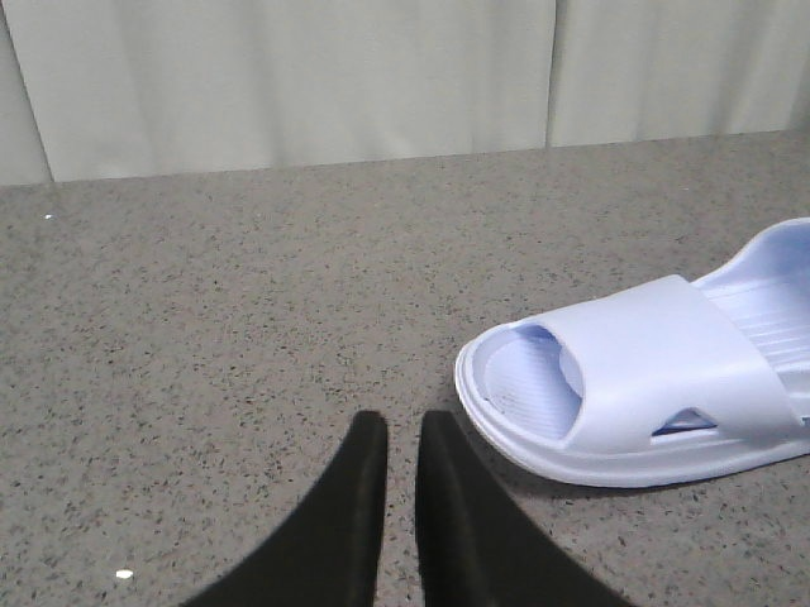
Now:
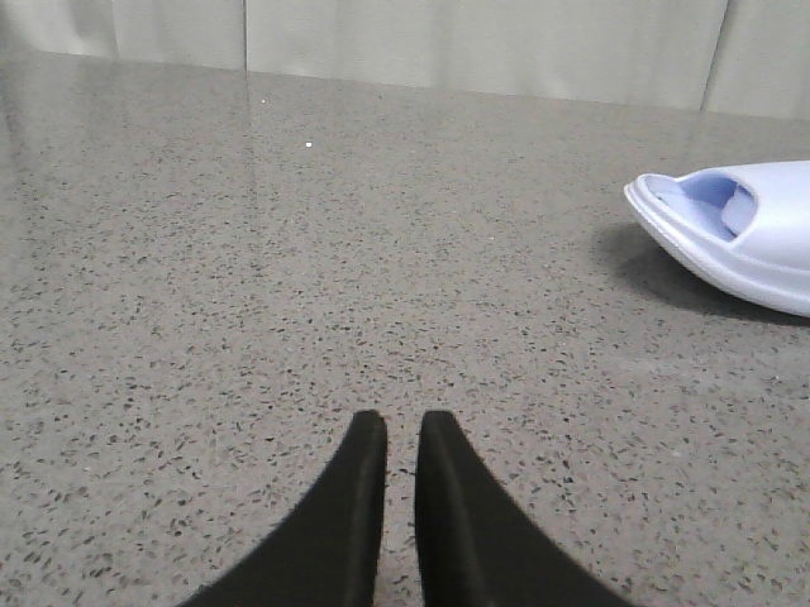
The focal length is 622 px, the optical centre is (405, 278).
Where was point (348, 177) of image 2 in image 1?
[168, 355]
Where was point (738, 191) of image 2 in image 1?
[568, 355]
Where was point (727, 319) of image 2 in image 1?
[574, 502]
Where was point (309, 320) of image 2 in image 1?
out of view
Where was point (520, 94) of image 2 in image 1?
[364, 157]
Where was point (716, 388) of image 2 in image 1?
out of view
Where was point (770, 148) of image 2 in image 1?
[613, 196]
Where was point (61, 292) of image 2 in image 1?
out of view
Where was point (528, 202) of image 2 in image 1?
[371, 350]
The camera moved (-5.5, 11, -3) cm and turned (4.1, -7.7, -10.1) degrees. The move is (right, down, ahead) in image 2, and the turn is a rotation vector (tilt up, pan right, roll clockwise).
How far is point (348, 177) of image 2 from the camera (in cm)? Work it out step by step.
Same point in image 1: (168, 355)
Lens distortion: small
Corrected for the turn = (168, 355) rotated by (-4.1, 7.7, 10.1) degrees = (244, 362)
Parallax in y = 362 - 177 = 185 px
Pixels from centre = 362 - 278 = 84 px
Depth = (focal length · move down - pixels from centre · move ahead) / parallax = (622 · 11 - 84 · (-3)) / 185 = (6842 - (-252)) / 185 = 7094 / 185 = 38.3 cm
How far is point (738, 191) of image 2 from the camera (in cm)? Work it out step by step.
Same point in image 1: (568, 355)
Lens distortion: small
Corrected for the turn = (568, 355) rotated by (-4.1, 7.7, 10.1) degrees = (642, 442)
Parallax in y = 442 - 191 = 251 px
Pixels from centre = 442 - 278 = 164 px
Depth = (focal length · move down - pixels from centre · move ahead) / parallax = (622 · 11 - 164 · (-3)) / 251 = (6842 - (-492)) / 251 = 7334 / 251 = 29.2 cm
